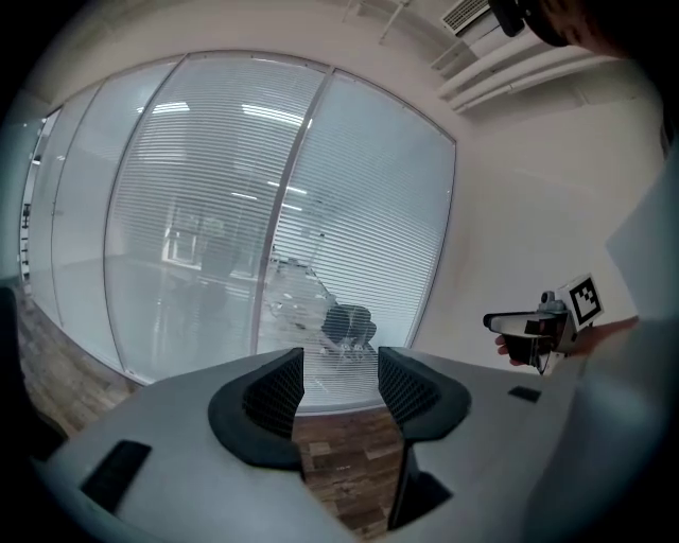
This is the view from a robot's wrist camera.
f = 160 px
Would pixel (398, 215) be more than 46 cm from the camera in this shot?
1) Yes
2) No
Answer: 1
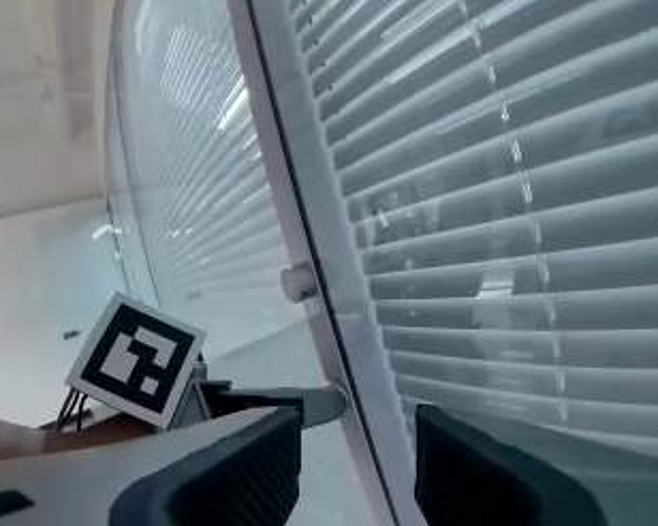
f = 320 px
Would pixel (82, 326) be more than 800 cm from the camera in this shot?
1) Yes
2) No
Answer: 2
